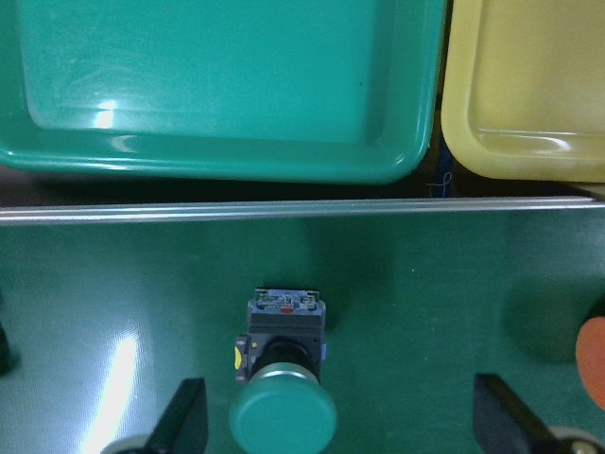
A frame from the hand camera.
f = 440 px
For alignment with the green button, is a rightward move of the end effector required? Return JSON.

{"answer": false}

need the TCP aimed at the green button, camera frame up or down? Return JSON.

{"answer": "down"}

